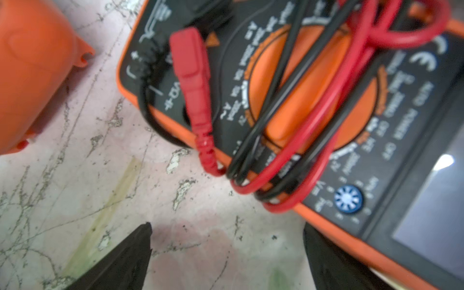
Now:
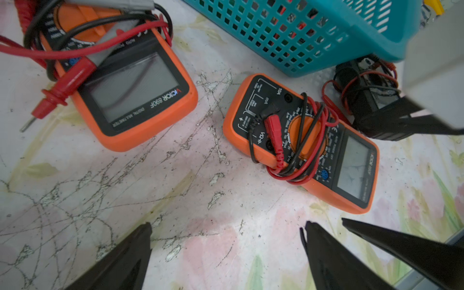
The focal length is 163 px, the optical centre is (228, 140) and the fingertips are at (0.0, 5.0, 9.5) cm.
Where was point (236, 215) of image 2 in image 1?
[224, 211]
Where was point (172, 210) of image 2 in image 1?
[120, 221]
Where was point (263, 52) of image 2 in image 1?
out of view
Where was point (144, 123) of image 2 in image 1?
out of view
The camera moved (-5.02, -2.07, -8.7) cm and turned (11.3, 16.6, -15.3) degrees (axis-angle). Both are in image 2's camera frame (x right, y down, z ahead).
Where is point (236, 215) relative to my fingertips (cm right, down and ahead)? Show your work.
Same point in image 1: (224, 211)
Lens distortion: small
Without the rotation = (224, 211) rotated by (-11.3, -16.6, 15.3) degrees = (144, 249)
Disparity in x = 144 - 236 = -92 px
Pixels from centre = 144 - 228 = -84 px
Depth = (focal length * move right - pixels from centre * move ahead) / disparity = (163 * (-5.02) - (-84) * (-8.7)) / (-92) = (-818.26 - 730.8) / (-92) = -1549.06 / (-92) = 16.8 cm
Right of the camera ≈ 0.8 cm
Down from the camera ≈ 7.2 cm
From the fingertips = (right, down, depth) - fingertips = (0.8, 7.2, 16.8) - (0.0, 5.0, 9.5) = (0.8, 2.2, 7.3) cm
Between the fingers? no
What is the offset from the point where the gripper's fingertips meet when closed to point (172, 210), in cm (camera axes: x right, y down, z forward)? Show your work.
Same point in image 1: (120, 221)
Lens distortion: small
Without the rotation = (120, 221) rotated by (-11.3, -16.6, 15.3) degrees = (-28, 247)
Disparity in x = -28 - 172 = -200 px
Pixels from centre = -28 - 228 = -256 px
Depth = (focal length * move right - pixels from centre * move ahead) / disparity = (163 * (-5.02) - (-256) * (-8.7)) / (-200) = (-818.26 - 2227.2) / (-200) = -3045.46 / (-200) = 15.2 cm
Right of the camera ≈ -5.3 cm
Down from the camera ≈ 6.1 cm
From the fingertips = (right, down, depth) - fingertips = (-5.3, 6.1, 15.2) - (0.0, 5.0, 9.5) = (-5.3, 1.1, 5.7) cm
Between the fingers? no
